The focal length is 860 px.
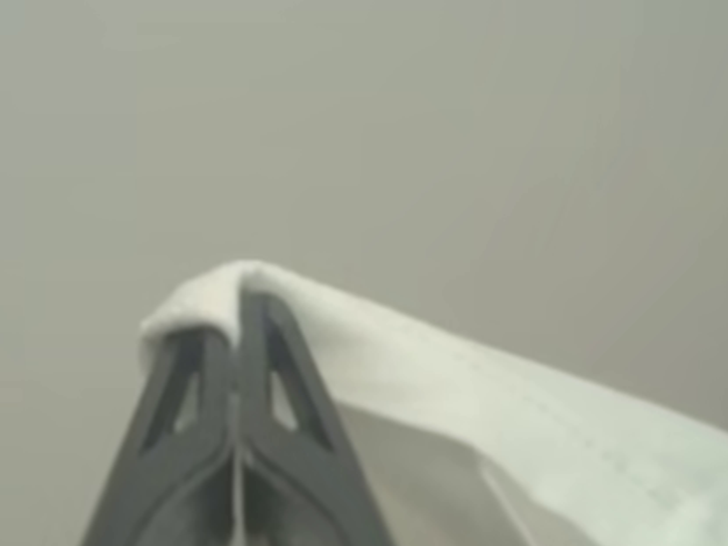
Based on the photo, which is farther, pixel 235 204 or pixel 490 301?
pixel 490 301

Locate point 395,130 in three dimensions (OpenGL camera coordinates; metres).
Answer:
(0.012, 0.058, -0.357)

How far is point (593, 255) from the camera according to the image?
1.314ft

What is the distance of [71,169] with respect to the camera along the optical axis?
311 mm

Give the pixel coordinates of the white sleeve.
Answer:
(670, 536)

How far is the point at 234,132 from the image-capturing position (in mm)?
332

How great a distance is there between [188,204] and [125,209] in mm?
25

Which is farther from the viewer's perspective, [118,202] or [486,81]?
[486,81]

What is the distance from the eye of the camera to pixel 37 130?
0.304m

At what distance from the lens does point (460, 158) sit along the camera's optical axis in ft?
1.213

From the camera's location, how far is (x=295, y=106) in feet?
1.114

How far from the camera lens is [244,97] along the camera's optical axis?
33.1cm

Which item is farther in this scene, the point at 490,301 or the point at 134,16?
the point at 490,301

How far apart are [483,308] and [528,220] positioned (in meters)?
0.043

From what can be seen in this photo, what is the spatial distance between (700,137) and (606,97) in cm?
5.4

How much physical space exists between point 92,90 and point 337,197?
106mm

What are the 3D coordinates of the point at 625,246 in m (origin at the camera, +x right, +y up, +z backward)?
(0.116, 0.012, -0.406)

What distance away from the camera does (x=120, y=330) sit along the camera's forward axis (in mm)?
327
